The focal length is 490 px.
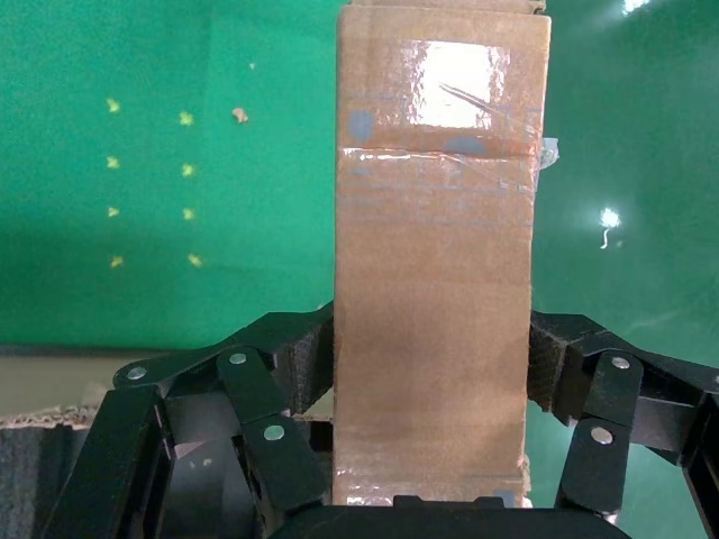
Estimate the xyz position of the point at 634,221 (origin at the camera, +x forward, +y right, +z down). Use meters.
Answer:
(0.661, 0.387, -0.067)

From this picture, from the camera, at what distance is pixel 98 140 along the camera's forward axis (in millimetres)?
522

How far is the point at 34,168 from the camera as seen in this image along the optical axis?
0.51 metres

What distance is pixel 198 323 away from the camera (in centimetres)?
54.6

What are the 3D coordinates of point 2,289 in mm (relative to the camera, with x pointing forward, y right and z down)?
(510, -353, 20)

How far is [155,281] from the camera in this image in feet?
1.76

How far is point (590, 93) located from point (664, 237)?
233 millimetres

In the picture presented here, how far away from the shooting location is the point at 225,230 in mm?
556

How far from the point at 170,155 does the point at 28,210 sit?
146 mm

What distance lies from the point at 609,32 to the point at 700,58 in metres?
0.16

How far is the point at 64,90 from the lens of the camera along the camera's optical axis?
0.52m

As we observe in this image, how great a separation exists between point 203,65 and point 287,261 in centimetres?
22.9

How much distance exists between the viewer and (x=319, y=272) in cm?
57.5

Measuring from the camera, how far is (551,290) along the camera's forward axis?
2.103 feet

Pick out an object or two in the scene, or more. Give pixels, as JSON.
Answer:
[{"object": "taped box", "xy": [433, 257]}]
